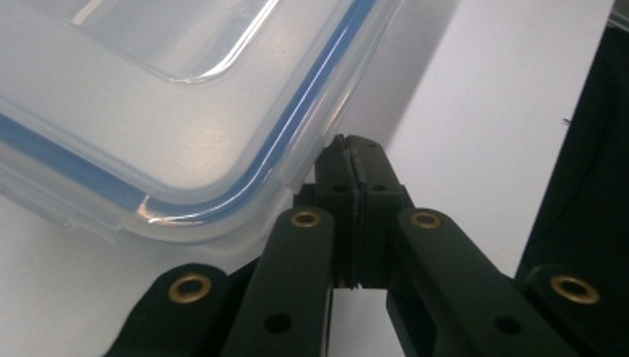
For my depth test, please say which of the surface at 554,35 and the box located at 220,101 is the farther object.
The surface at 554,35 is the more distant one.
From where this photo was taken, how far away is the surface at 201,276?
Maybe 6.4 cm.
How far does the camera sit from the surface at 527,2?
Roughly 18.6 cm.
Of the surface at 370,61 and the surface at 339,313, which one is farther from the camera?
The surface at 370,61 is further away.
